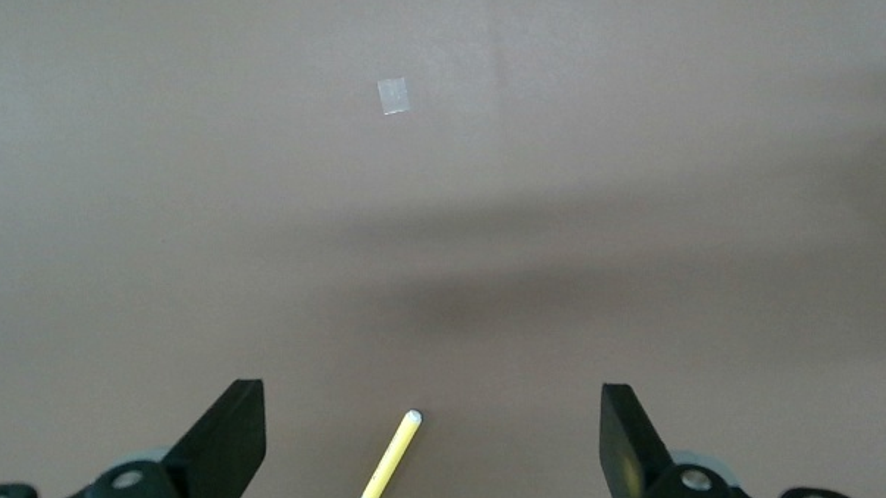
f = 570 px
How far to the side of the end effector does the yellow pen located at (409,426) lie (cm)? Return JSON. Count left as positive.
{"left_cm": 4.8}
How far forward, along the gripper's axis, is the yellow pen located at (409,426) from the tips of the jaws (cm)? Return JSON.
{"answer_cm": 35.2}
